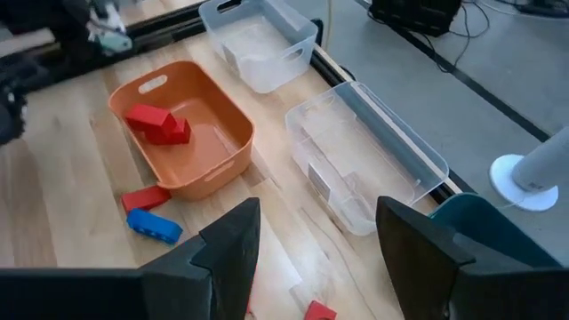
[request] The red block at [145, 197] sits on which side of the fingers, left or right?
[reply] Left.
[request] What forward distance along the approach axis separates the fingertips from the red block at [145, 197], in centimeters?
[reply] Approx. 26.4 centimeters.
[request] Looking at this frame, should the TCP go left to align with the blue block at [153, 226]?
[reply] Yep.
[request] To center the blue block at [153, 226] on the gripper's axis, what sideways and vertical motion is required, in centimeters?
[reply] 18.3 centimeters left, then 15.0 centimeters down.
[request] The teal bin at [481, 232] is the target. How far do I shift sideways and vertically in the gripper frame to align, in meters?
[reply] 0.233 meters right, then 0.155 meters down.
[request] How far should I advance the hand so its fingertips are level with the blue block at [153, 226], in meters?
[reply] Approx. 0.217 meters.
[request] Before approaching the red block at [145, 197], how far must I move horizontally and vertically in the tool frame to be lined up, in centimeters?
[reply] 21.2 centimeters left, then 13.4 centimeters down.
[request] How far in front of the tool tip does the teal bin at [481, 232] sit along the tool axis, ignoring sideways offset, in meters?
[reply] Approx. 0.210 meters.
